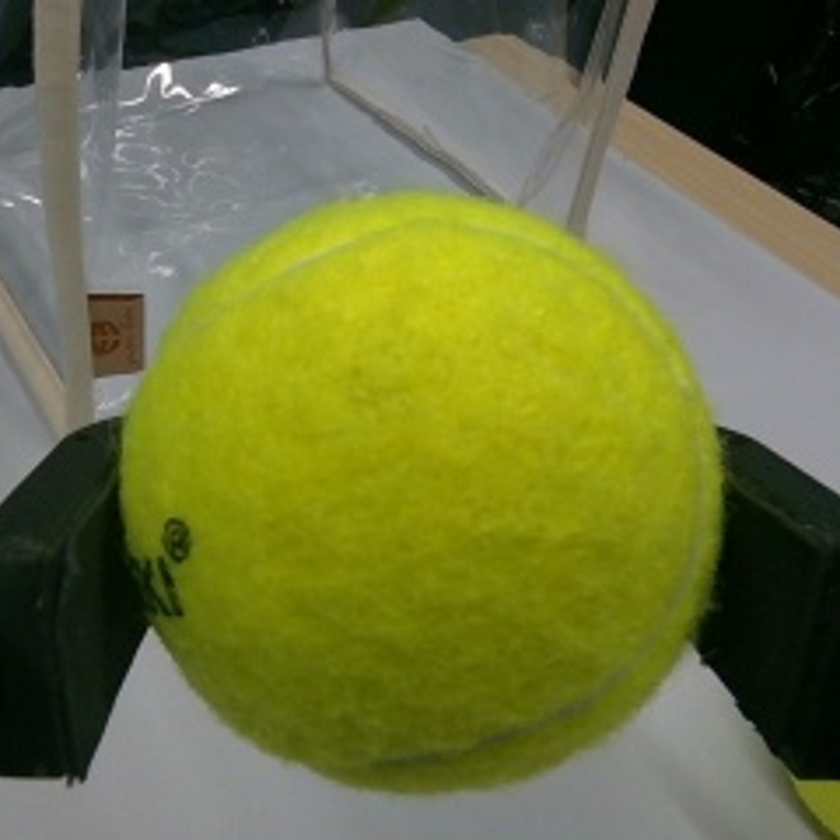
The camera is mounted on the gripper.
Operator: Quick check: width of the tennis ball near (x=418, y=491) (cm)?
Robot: 5.8 centimeters
